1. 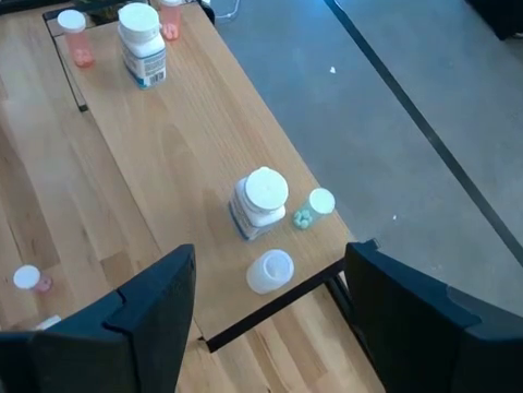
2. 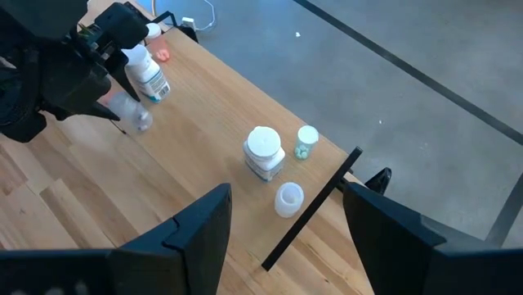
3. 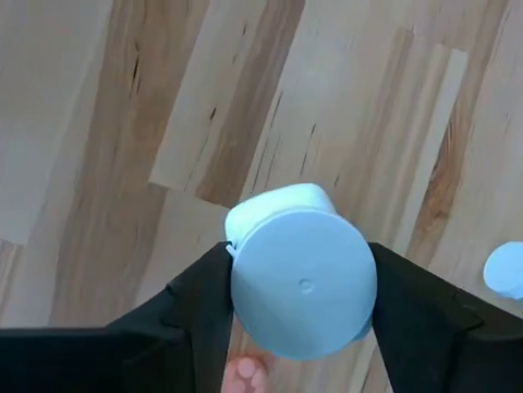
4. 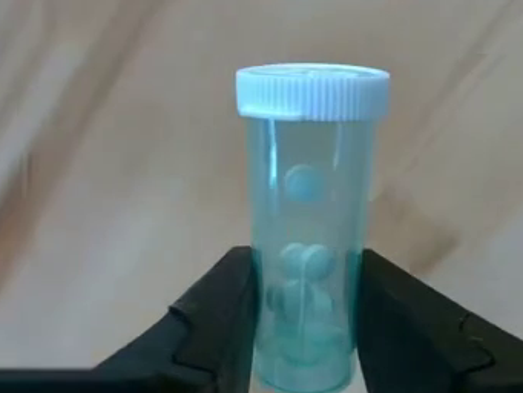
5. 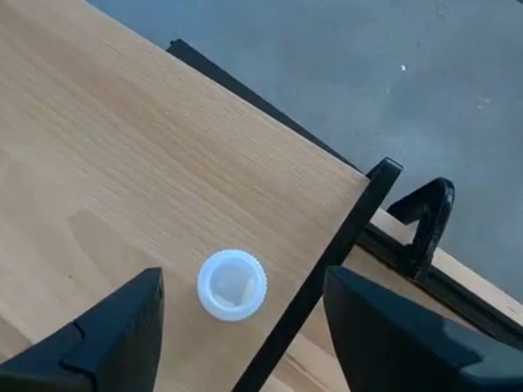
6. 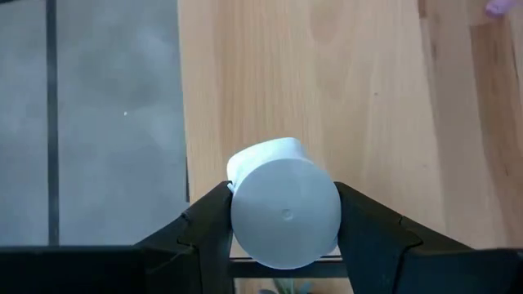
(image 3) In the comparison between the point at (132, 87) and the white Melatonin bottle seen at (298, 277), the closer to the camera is the white Melatonin bottle seen at (298, 277).
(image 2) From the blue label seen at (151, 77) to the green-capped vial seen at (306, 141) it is 24.0 cm.
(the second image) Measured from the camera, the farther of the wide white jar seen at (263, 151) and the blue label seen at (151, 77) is the blue label.
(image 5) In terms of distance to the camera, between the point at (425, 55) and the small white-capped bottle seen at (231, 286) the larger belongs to the point at (425, 55).
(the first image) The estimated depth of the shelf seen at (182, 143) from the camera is 40.5 cm.
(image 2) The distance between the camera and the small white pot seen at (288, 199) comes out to 30.8 cm.
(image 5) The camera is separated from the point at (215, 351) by 23.5 cm.
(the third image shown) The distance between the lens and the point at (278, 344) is 8.9 cm.
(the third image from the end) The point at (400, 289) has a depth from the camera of 8.3 cm.
